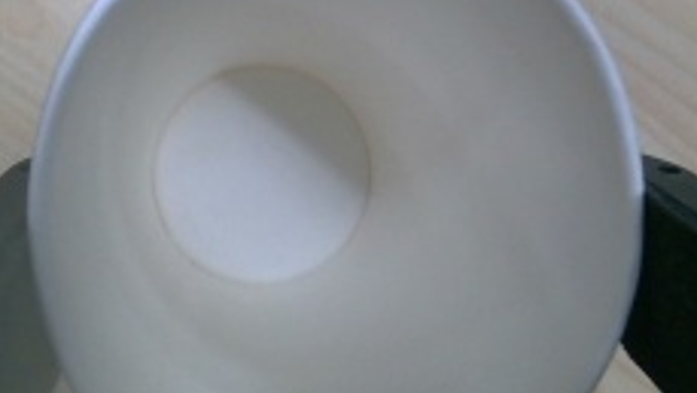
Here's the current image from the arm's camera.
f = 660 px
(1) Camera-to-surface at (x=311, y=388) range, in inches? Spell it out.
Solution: four inches
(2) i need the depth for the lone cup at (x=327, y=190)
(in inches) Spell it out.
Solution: six inches
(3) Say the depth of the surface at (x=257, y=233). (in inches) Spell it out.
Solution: six inches
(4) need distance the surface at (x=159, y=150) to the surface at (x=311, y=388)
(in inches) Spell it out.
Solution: three inches
